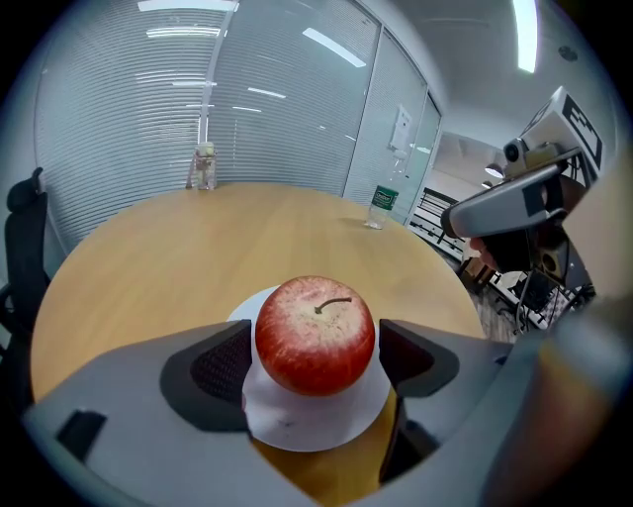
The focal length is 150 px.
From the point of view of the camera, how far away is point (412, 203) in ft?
8.304

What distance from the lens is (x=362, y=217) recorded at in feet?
1.565

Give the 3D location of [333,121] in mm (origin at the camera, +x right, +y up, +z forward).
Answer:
(114, 915, 838)

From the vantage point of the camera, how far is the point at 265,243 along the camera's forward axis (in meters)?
0.240

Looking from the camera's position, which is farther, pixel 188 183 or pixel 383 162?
pixel 383 162

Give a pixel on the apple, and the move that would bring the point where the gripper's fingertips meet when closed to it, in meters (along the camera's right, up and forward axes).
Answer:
(315, 335), offset (-0.009, 0.019, -0.052)

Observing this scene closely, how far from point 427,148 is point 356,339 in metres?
3.129

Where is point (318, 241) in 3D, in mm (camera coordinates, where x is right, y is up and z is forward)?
(3, 22, 281)

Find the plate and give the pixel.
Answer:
(297, 428)

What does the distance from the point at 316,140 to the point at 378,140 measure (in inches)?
28.38

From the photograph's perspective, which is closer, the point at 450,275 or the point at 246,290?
the point at 246,290

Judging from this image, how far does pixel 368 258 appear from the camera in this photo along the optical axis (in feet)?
0.854

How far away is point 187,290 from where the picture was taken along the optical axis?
13.2cm

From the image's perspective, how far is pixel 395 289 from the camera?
0.203 metres

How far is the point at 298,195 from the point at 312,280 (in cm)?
53.4

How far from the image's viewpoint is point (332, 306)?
0.228 feet

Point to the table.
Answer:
(148, 266)

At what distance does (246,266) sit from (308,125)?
100.5cm

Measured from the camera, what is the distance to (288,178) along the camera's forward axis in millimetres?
903

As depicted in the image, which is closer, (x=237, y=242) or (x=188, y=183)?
(x=237, y=242)
